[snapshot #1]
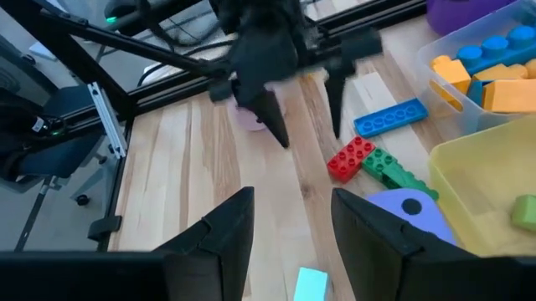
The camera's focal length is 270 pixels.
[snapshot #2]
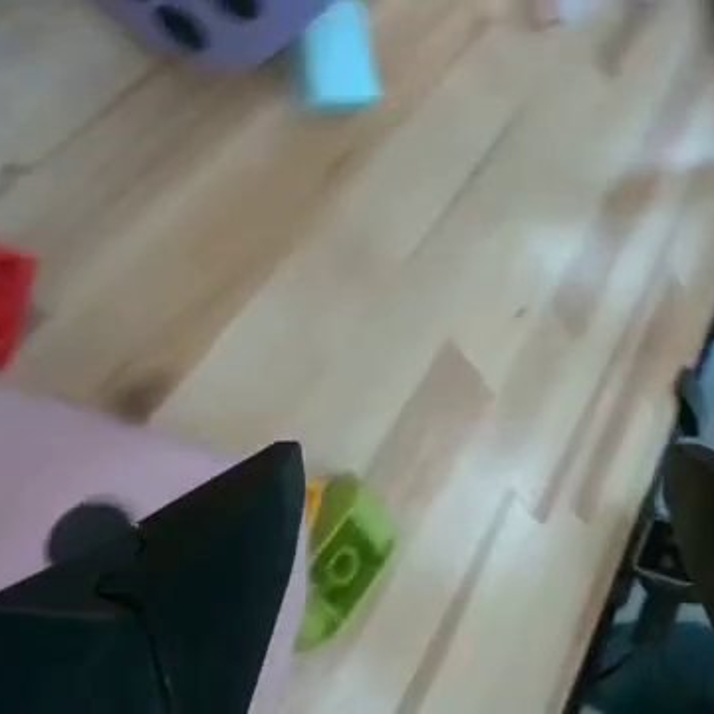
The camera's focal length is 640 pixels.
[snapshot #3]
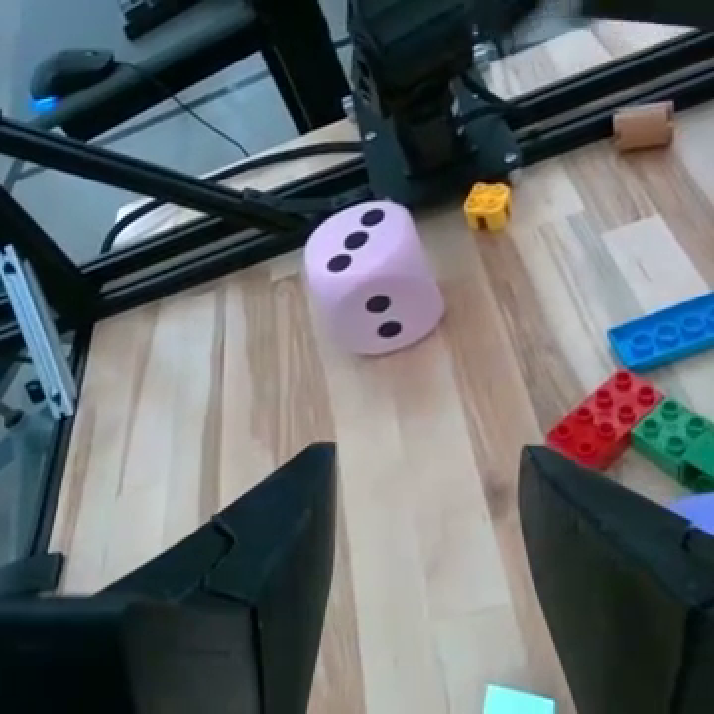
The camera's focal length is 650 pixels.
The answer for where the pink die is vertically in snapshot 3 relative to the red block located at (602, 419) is up.
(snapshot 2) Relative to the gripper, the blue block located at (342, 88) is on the left.
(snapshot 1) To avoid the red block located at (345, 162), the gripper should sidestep left.
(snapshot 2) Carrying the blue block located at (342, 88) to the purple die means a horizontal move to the left in the frame.
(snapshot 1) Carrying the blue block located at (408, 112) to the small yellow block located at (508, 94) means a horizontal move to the right in the frame.
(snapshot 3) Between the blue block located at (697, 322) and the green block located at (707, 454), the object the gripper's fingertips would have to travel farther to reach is the blue block.
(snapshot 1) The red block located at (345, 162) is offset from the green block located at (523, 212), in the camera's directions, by 0.156 metres to the left, 0.047 metres up and 0.092 metres forward.
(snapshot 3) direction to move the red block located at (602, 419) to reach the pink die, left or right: left
